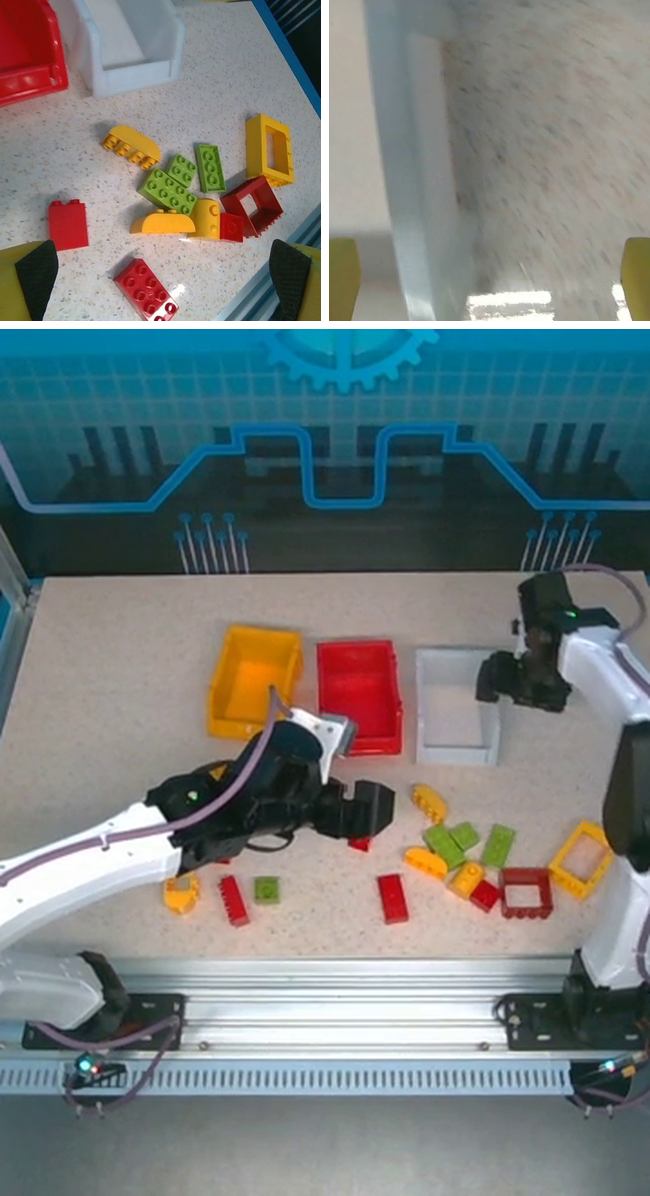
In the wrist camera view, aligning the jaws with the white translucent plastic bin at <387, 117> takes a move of 0.026 metres left and 0.026 metres up.
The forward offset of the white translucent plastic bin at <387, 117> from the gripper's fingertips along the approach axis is 0.021 metres.
